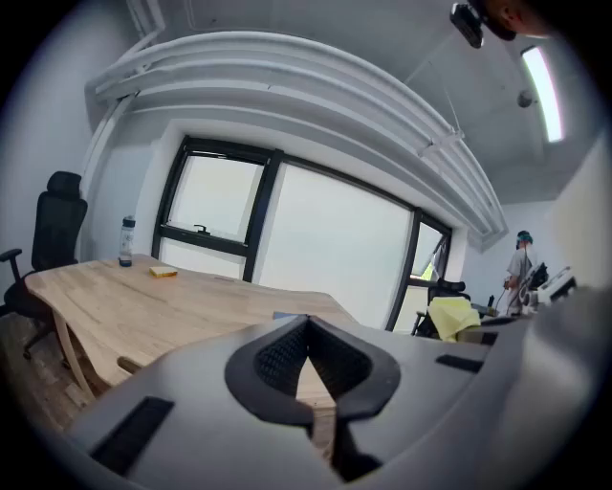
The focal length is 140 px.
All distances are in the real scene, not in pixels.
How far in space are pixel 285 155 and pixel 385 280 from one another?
66.36 inches

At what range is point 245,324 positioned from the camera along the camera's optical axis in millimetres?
433

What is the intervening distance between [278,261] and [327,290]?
1.828 ft

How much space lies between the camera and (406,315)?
1595 millimetres

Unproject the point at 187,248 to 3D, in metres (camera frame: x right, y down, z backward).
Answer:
(-1.026, 0.025, -1.059)

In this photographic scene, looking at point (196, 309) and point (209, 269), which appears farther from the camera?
point (209, 269)

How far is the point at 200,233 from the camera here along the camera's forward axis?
1.070 meters

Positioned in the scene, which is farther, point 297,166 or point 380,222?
point 380,222

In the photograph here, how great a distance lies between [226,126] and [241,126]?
14.1cm

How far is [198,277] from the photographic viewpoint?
696 mm

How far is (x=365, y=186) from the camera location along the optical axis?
52.93 inches

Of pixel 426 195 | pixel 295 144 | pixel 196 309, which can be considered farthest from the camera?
pixel 426 195

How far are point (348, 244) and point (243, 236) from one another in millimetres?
991

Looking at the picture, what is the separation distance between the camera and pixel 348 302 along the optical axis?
56.86 inches

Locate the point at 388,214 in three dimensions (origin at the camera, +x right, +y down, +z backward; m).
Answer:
(0.942, -0.348, -1.489)

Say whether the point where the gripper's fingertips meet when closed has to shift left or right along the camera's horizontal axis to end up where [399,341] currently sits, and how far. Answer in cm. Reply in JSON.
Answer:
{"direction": "right", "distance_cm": 4.1}

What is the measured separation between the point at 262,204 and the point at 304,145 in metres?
0.575

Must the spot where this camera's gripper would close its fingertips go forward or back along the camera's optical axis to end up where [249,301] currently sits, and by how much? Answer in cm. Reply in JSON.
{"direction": "forward", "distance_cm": 49.7}

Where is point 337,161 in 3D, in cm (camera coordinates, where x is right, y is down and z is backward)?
(27.0, -72.1, -111.9)

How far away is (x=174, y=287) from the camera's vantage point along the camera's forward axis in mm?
496

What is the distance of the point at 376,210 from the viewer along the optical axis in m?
1.452

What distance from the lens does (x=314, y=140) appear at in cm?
92.9

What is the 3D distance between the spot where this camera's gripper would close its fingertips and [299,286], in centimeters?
126.4

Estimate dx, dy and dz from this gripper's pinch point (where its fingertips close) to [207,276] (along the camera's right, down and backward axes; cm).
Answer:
(-59.5, 12.9, -64.6)

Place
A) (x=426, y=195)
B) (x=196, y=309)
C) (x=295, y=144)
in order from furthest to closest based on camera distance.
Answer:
1. (x=426, y=195)
2. (x=295, y=144)
3. (x=196, y=309)

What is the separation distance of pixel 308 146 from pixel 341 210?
652 mm
